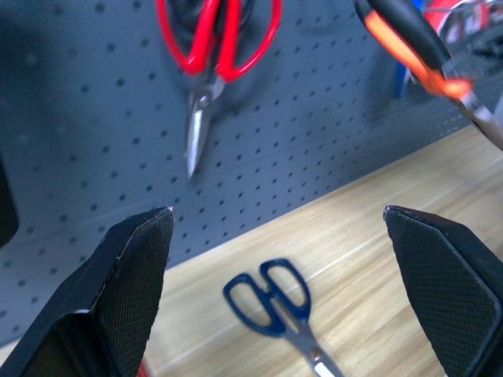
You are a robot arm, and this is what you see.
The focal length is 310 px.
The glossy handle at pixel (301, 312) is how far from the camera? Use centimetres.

29.6

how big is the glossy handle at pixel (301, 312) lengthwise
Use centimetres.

7.3

